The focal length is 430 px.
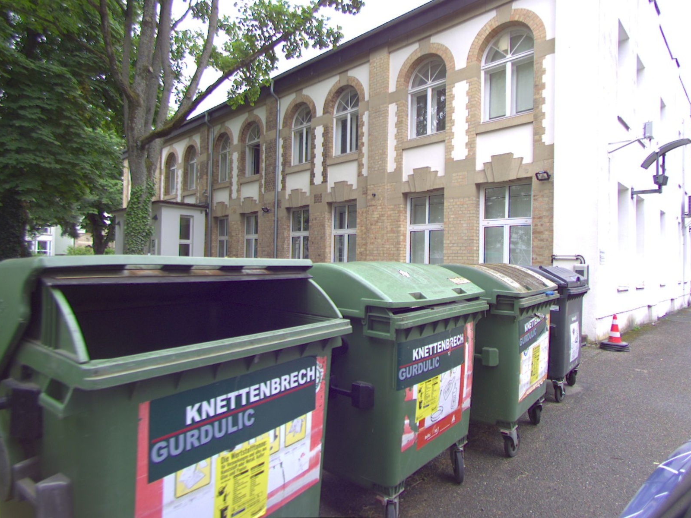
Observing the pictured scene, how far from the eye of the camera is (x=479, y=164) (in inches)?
400

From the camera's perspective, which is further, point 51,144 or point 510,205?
point 51,144

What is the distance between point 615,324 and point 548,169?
3.38 meters

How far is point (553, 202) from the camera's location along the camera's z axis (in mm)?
9029

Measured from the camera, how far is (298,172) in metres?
14.6

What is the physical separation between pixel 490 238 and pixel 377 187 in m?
3.32

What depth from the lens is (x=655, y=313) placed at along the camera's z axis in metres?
12.2

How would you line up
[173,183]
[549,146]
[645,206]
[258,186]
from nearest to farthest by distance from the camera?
[549,146], [645,206], [258,186], [173,183]

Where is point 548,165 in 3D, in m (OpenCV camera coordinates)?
(4.21, -1.87, 9.08)

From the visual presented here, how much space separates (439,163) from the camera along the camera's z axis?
427 inches

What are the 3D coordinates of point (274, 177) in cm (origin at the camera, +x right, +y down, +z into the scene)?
(-257, -283, 1524)

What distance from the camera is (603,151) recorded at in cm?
839

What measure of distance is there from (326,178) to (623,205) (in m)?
7.98

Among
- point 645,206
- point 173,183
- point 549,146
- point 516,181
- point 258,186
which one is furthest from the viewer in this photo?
point 173,183

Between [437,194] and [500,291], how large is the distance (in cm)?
871

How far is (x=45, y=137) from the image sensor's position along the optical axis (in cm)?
1119

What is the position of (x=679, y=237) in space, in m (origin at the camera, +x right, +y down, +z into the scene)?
(13.16, -0.81, 17.48)

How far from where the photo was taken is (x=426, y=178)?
36.1 feet

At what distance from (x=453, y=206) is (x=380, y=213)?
2.19 meters

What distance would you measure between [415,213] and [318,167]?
3717mm

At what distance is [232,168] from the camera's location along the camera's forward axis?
682 inches

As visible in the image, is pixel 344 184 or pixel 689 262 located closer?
pixel 344 184

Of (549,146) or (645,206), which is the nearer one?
(549,146)
